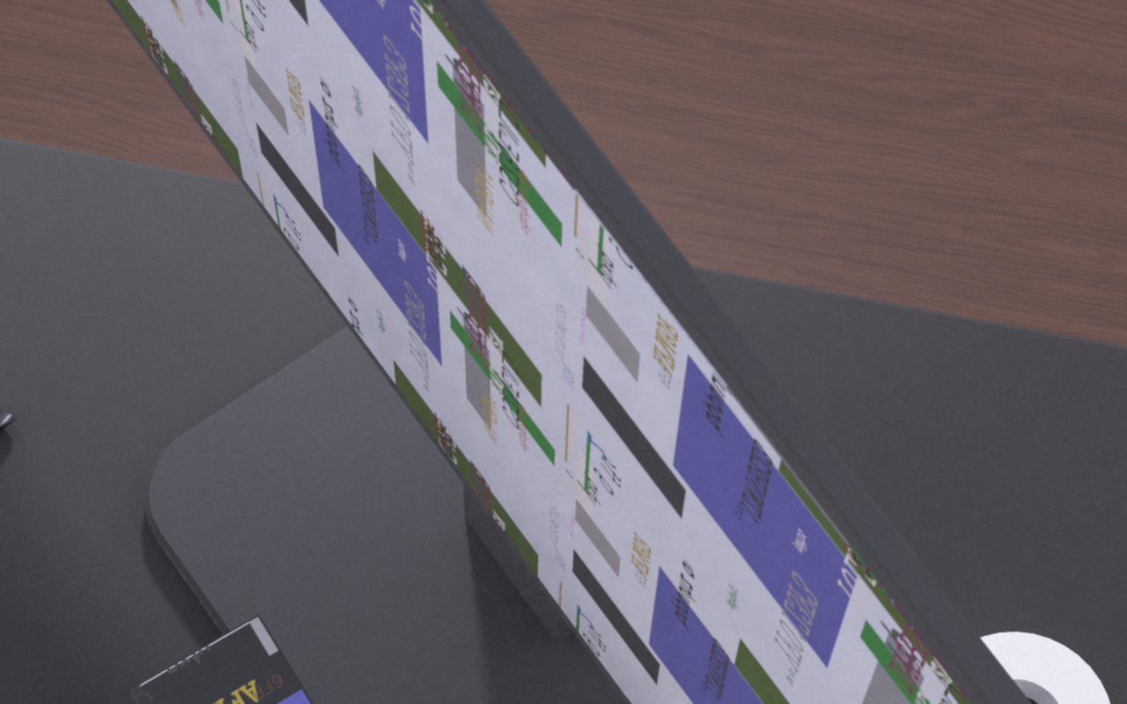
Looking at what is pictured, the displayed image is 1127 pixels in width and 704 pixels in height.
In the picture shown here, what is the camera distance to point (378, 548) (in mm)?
1205

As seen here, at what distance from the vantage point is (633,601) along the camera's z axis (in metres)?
0.983

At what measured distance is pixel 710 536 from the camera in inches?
33.61

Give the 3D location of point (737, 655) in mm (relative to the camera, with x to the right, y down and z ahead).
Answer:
(45, 79, 905)

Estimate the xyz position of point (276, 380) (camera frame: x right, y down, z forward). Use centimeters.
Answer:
(-10.0, 1.0, 122.5)

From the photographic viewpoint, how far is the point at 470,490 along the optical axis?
111.0 centimetres

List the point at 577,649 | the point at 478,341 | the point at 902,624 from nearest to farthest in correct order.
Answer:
the point at 902,624 → the point at 478,341 → the point at 577,649

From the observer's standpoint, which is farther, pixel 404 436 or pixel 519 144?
pixel 404 436

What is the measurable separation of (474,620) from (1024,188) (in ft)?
3.488

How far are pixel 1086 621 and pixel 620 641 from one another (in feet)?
0.787

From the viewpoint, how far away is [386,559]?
3.948 ft

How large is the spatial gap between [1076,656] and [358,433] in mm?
259

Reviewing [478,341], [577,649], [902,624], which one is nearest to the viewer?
[902,624]

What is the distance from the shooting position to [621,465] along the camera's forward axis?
35.20 inches

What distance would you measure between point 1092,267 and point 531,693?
3.467ft

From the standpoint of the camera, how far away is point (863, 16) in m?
2.231

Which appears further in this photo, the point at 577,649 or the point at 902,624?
the point at 577,649

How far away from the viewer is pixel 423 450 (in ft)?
3.993

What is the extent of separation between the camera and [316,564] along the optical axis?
47.34 inches

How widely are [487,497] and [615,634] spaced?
0.248 feet

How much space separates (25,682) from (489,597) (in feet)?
0.530

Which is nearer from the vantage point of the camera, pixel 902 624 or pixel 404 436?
pixel 902 624

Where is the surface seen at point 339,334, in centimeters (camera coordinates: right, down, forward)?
(-7.9, -0.6, 123.2)
